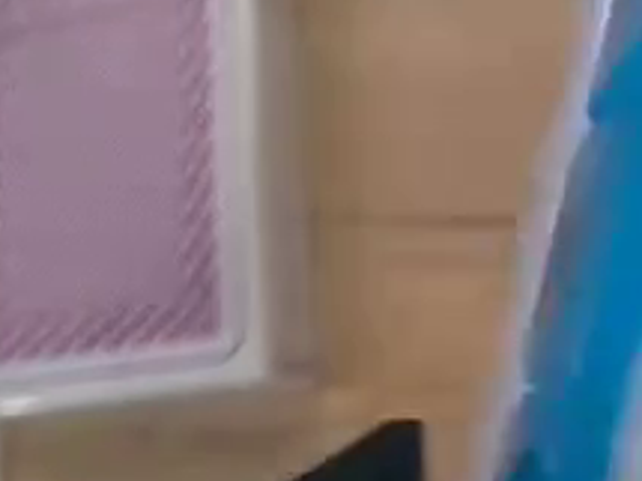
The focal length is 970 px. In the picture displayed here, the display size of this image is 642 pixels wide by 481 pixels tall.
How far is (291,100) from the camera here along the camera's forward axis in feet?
0.622

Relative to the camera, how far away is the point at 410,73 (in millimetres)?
183

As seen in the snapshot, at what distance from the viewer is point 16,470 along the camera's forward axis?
20.1 cm

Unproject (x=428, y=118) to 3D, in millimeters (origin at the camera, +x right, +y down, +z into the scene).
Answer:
(20, -22, 179)

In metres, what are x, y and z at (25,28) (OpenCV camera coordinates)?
(-0.052, -0.039, 0.199)

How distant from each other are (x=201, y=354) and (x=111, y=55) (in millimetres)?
59

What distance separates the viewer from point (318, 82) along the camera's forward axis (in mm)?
191

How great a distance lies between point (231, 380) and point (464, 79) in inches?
2.64

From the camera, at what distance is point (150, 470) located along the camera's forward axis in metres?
0.189

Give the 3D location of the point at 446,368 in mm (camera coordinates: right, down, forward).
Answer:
(22, 22, 168)

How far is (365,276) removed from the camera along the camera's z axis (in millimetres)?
178

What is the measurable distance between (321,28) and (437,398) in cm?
7.5

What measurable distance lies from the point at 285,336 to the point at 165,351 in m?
0.019

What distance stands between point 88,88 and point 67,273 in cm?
3.4

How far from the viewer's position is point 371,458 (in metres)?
0.090

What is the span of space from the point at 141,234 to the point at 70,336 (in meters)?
0.021

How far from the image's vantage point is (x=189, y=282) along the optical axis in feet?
0.567

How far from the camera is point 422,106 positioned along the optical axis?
0.180 metres
